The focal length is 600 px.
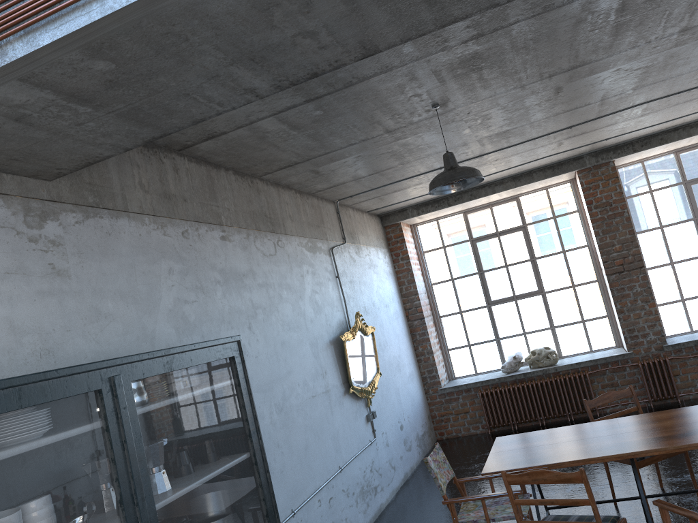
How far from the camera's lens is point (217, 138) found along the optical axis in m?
4.88

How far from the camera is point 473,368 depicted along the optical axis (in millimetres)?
10654

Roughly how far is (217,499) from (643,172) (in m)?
8.91

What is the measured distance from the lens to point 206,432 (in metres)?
3.42

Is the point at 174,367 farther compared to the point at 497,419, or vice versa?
the point at 497,419

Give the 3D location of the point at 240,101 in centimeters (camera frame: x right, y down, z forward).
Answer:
(-55, -82, 308)

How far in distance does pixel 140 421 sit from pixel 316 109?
2782 millimetres

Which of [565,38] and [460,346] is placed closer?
[565,38]

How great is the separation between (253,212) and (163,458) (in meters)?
3.28

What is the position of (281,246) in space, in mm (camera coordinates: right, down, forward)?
(-711, -154, 6341)

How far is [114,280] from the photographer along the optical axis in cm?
387

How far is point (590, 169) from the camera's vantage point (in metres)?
9.34

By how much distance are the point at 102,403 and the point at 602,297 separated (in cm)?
893

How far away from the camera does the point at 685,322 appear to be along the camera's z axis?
31.3 feet

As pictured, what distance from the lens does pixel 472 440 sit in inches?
373

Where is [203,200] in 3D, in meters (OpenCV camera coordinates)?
(-1.24, -0.52, 5.13)

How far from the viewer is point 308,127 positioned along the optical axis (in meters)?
5.13

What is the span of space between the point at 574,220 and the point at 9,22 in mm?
9391

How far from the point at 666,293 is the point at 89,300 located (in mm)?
8958

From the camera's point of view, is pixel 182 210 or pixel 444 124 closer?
pixel 182 210

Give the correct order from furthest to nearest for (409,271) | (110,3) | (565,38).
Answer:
1. (409,271)
2. (565,38)
3. (110,3)

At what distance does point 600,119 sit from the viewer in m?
7.28

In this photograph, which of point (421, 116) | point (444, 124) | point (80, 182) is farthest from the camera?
point (444, 124)
